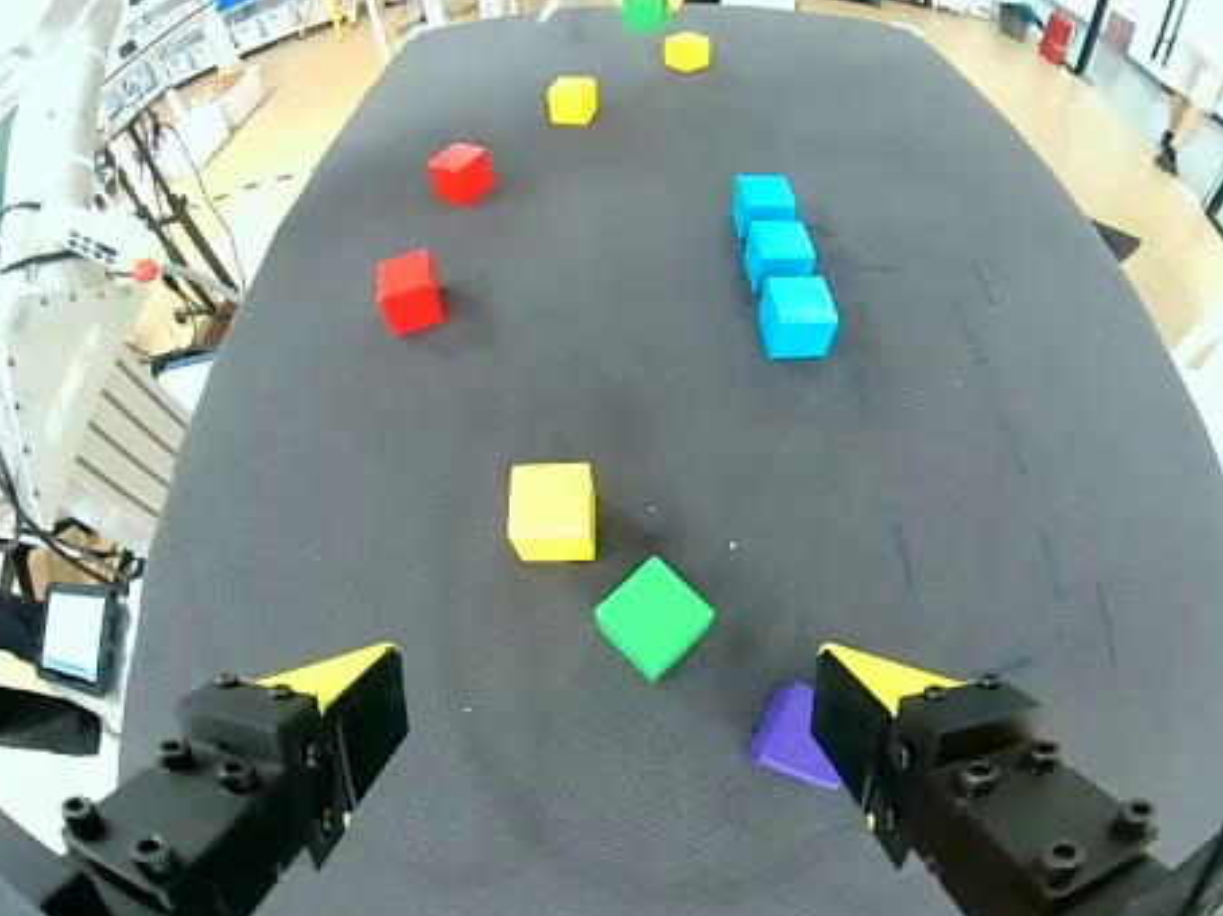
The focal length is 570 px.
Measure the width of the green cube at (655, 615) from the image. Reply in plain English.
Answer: About 3.2 centimeters, judging by the image.
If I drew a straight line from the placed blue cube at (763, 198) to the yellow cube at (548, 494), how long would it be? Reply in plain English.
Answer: They're about 21.1 centimeters apart.
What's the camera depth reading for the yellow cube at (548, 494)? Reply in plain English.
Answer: Close to 21.0 centimeters.
